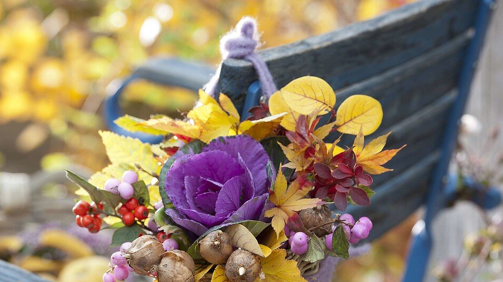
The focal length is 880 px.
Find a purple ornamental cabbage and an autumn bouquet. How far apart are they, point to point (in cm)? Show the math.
Purple ornamental cabbage: pixel (219, 184), depth ≈ 79.6 cm
Autumn bouquet: pixel (245, 220), depth ≈ 79.1 cm
Difference across the image ≈ 4.0 cm
Depth difference = 79.6 - 79.1 = 0.5 cm
Total distance = √(difference across the image² + depth difference²) = √(4.0² + 0.5²) = 4.0 cm
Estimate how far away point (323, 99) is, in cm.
83.7
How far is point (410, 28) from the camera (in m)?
1.063
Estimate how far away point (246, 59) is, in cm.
87.8
